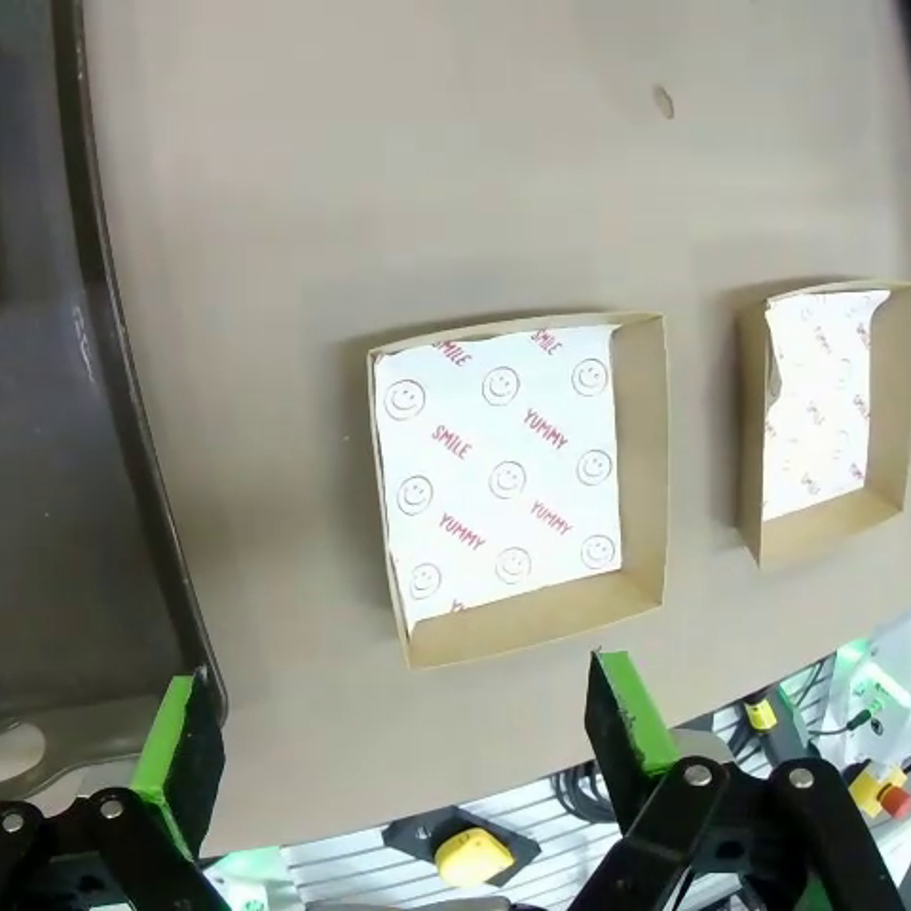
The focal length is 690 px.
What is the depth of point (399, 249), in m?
0.276
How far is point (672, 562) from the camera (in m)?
0.352
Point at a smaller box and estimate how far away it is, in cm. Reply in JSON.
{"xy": [826, 350], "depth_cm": 34.2}
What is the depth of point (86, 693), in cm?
29.0
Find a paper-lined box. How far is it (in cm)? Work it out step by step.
Location: (522, 427)
Opposite edges: (382, 503), (667, 472)
Size in pixels = sqrt((667 - 382)^2 + (503 - 472)^2) = 287 px
Real size ≈ 13.2 cm
Depth = focal length * real size / size in pixels = 690 * 13.2 / 287 = 31.7 cm
